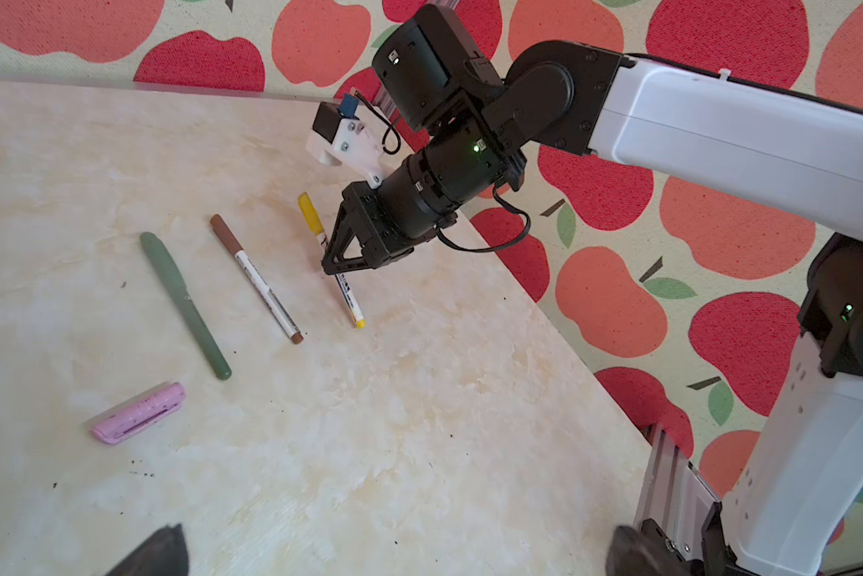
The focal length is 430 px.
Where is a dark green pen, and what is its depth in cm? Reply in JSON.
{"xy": [161, 259], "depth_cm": 36.4}
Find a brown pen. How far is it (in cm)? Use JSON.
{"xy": [225, 235], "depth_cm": 41.7}
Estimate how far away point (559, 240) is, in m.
0.736
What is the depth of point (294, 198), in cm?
52.3
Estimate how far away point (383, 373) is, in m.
0.445
